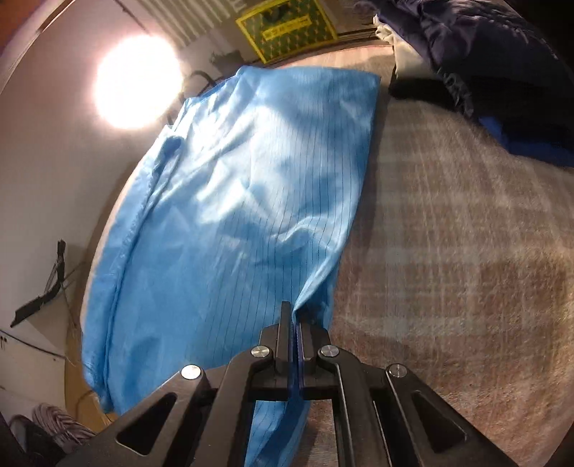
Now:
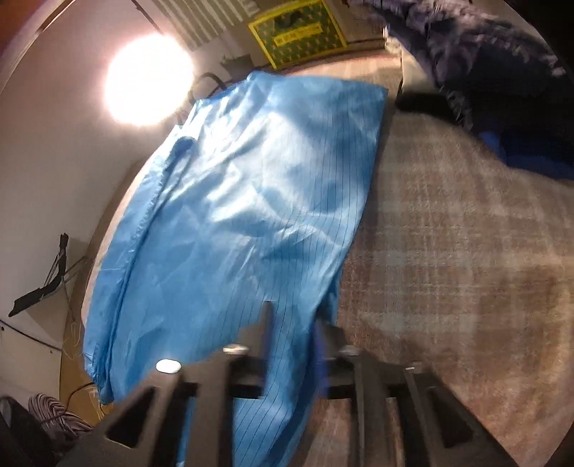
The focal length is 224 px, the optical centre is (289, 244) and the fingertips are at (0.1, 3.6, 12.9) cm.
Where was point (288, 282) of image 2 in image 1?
[279, 287]
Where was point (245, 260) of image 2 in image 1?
[235, 266]
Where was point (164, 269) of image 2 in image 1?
[156, 273]
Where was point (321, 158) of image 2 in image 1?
[311, 149]
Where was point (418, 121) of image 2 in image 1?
[414, 108]
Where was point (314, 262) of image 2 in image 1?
[306, 264]
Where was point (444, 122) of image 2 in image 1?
[442, 109]
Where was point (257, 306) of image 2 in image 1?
[253, 312]
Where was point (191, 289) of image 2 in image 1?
[181, 293]
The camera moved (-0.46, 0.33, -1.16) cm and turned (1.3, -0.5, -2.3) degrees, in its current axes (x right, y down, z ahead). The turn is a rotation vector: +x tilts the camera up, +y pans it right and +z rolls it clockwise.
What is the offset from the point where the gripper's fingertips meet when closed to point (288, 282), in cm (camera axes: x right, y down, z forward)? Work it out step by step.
Same point in image 1: (279, 287)
Lens distortion: small
Without the rotation = (279, 287) rotated by (-1.3, 0.5, 2.3) degrees = (279, 292)
Shift in y = 292 − 282 = 10 px
Pixels from centre = 292 − 244 = 48 px
Depth = (focal length × move down − pixels from centre × move ahead) ÷ shift = (224 × 0.33 − 48 × (-1.16)) ÷ 10 = (73.92 − (-55.68)) ÷ 10 = 129.6 ÷ 10 = 13.0 cm
Right of the camera = (x − centre x) × depth ÷ focal length = (288 − 289) × 13.0 ÷ 224 = -0.1 cm
Down from the camera = (y − centre y) × depth ÷ focal length = (282 − 244) × 13.0 ÷ 224 = 2.2 cm
From the fingertips = (right, down, depth) − fingertips = (-0.1, 2.2, 13.0) − (0.1, 3.6, 12.9) = (-0.2, -1.4, 0.1) cm
Would the fingertips close on that exact spot? maybe
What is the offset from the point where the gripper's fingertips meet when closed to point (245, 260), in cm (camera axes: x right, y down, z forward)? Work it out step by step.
Same point in image 1: (235, 266)
Lens distortion: small
Without the rotation = (235, 266) rotated by (-1.3, 0.5, 2.3) degrees = (236, 269)
Shift in x = 236 − 245 = -9 px, too small to triangulate
Estimated depth ≈ 16.0 cm
Right of the camera = (x − centre x) × depth ÷ focal length = (245 − 289) × 16.0 ÷ 224 = -3.1 cm
Down from the camera = (y − centre y) × depth ÷ focal length = (260 − 244) × 16.0 ÷ 224 = 1.1 cm
From the fingertips = (right, down, depth) − fingertips = (-3.1, 1.1, 16.0) − (0.1, 3.6, 12.9) = (-3.2, -2.5, 3.1) cm
Would the fingertips close on that exact spot? no
